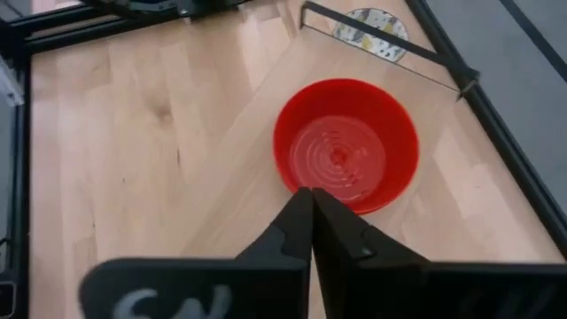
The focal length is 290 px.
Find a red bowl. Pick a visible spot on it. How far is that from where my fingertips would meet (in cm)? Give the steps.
Where the fingertips would meet: at (312, 208), depth ~ 10.9 cm
Red bowl: at (347, 145), depth ~ 28.4 cm
Forward = object depth - fingertip depth = 28.4 - 10.9 = 17.5 cm
Right of the fingertips ~ 5.2 cm
Down from the fingertips ~ -3.2 cm
Straight-line distance = sqrt(forward**2 + right**2 + down**2) = sqrt(17.5**2 + 5.2**2 + (-3.2)**2) = 18.5 cm
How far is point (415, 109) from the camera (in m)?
0.323
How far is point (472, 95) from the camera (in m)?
0.467
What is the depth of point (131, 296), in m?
0.035
